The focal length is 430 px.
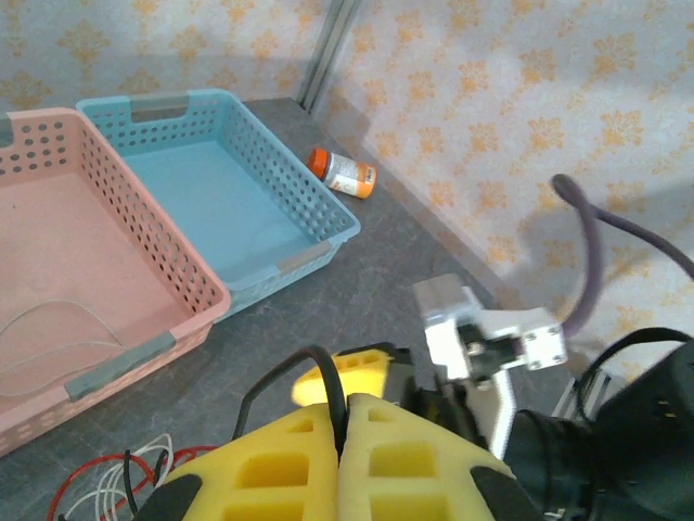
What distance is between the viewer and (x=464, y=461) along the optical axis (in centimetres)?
6.4

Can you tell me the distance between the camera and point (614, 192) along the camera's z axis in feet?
1.95

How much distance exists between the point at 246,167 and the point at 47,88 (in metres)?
0.26

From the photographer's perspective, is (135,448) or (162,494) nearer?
(162,494)

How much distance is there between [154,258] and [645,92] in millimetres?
626

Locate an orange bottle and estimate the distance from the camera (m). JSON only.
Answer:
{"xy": [341, 170], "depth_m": 0.663}

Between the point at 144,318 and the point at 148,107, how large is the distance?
0.27 metres

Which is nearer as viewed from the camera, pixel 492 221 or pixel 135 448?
pixel 135 448

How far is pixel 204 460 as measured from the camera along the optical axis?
0.215 ft

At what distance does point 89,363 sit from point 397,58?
65.1cm

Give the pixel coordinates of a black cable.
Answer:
(283, 368)

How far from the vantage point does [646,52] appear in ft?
1.71

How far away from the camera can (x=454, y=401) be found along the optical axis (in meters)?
0.22

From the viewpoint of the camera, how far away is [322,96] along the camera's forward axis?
859mm

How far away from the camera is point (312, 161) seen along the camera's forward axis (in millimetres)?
659

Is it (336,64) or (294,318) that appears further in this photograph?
(336,64)

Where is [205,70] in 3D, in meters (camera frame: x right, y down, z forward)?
(-0.215, -0.302, 0.669)

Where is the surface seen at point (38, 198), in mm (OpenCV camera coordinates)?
(-330, -69, 460)

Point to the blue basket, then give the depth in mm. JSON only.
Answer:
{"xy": [293, 179], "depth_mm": 575}

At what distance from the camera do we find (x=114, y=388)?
358 millimetres
